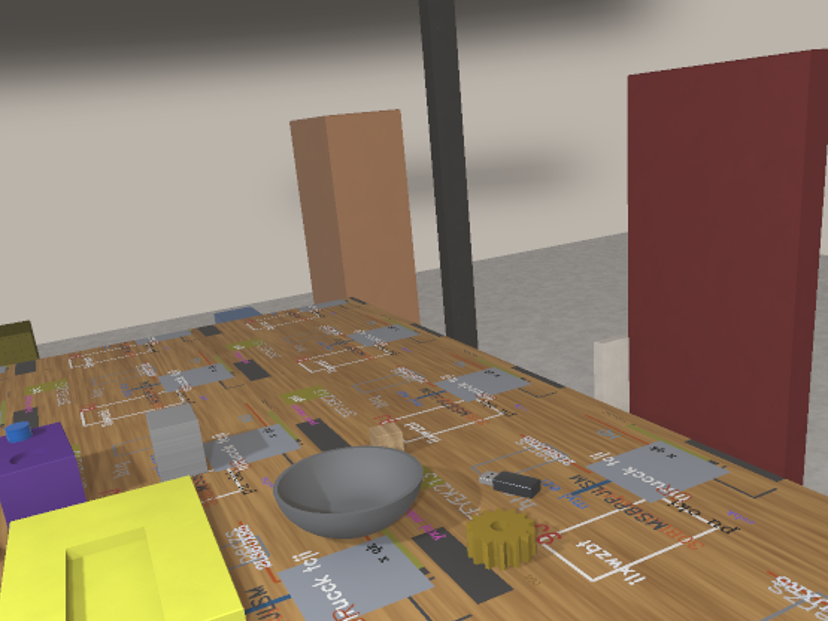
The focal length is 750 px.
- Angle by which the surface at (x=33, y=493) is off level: 90 degrees
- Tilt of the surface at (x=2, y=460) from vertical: 89 degrees
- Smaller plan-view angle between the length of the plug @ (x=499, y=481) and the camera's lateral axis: 36 degrees
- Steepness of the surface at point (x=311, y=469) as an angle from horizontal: 70 degrees
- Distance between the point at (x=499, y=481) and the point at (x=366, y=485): 0.092 m
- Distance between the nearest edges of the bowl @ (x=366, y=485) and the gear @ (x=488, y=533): 0.038 m
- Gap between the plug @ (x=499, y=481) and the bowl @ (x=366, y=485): 0.049 m
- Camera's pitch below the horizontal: 14 degrees
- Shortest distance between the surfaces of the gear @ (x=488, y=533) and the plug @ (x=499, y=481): 0.043 m
